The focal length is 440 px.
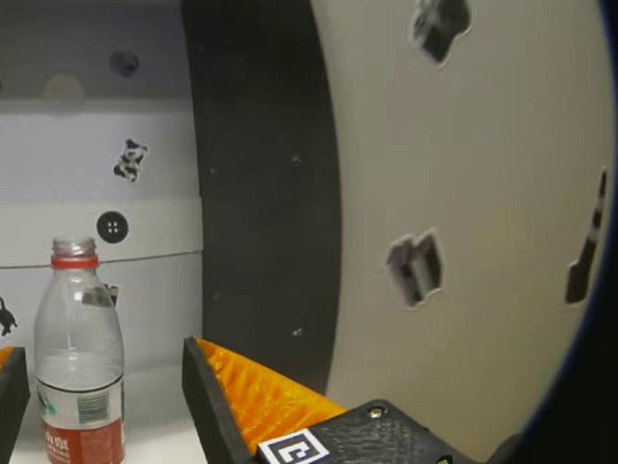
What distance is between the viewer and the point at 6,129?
0.386 m

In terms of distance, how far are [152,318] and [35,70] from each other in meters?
0.393

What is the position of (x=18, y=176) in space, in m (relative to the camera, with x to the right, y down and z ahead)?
(-0.333, -0.065, 0.405)

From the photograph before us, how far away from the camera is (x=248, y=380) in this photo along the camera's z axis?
14.2cm

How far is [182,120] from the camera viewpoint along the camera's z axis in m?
0.531

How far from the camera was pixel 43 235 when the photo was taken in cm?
43.7

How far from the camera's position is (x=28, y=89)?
0.395 meters

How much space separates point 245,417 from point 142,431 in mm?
317

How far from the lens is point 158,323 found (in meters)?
0.526

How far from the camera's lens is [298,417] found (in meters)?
0.122

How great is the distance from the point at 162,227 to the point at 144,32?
302mm

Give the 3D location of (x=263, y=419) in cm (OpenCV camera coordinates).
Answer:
(-0.6, 6.5, 12.1)

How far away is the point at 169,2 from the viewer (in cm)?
49.4

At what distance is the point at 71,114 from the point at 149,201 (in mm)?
162

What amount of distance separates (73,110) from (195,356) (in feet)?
1.421

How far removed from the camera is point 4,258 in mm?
410

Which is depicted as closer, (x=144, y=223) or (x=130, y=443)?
(x=130, y=443)

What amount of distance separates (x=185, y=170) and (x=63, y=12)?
293mm

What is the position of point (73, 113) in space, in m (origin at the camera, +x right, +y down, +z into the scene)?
(-0.281, -0.162, 0.437)
